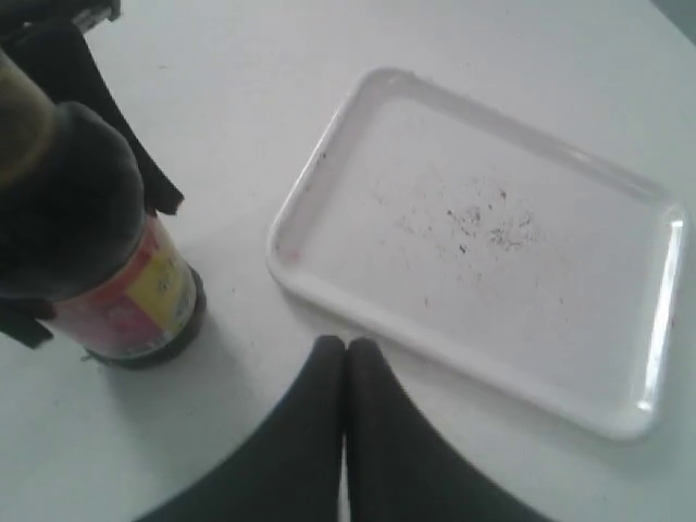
left or right from the fingertips to the bottle: Left
the tray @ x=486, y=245 L-R distance from jaws: Right by 9.8 centimetres
TCP to the tray along tool axis: 23.6 centimetres
the bottle approach depth from the jaw tips: 5.4 centimetres
